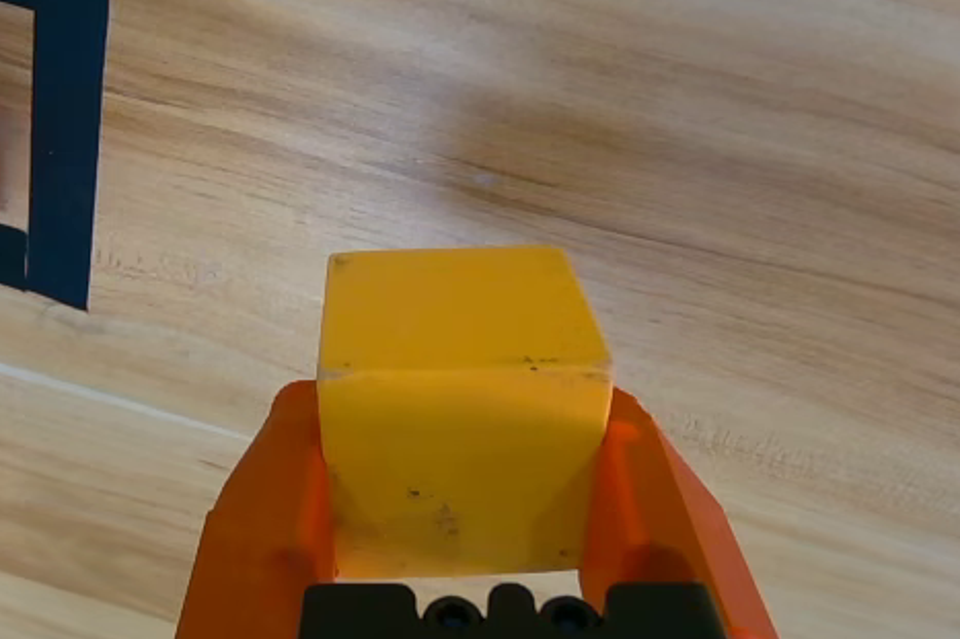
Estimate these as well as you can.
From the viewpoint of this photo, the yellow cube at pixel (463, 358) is 4.6 in away.
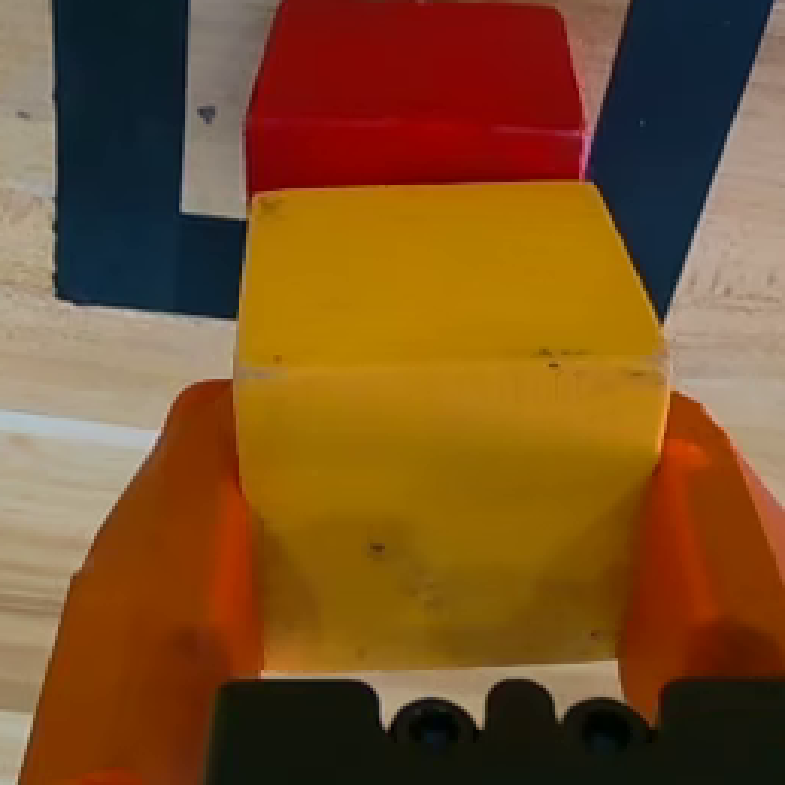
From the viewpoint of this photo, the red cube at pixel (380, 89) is 5.5 in away.
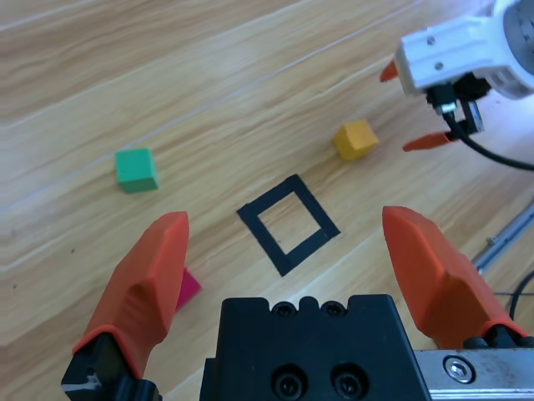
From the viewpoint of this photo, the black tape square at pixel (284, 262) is 16.5 in away.
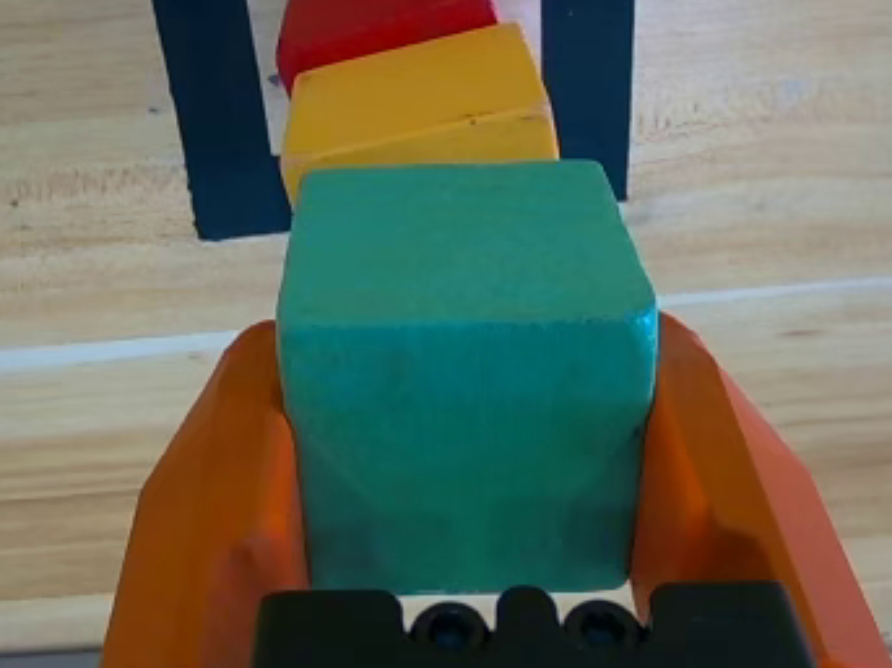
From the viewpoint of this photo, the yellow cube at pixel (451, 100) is 6.2 in away.
